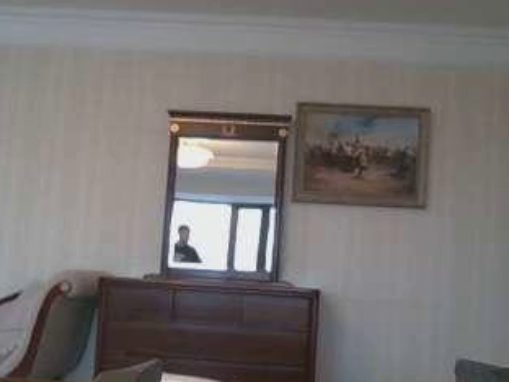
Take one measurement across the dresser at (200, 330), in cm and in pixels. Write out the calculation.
Physical span ≈ 113.2 cm
Edges: (99, 324), (315, 338)
Apparent span = √((315 − 99)² + (338 − 324)²) = 216 px
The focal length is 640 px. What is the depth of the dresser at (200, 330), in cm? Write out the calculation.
Distance = focal length × physical span / apparent span = 640 × 113.2 / 216 = 335.4 cm
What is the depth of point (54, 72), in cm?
394.1
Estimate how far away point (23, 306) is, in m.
3.490
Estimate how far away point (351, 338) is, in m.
3.765
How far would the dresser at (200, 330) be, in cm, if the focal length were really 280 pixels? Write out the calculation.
Distance = focal length × physical span / apparent span = 280 × 113.2 / 216 = 146.7 cm
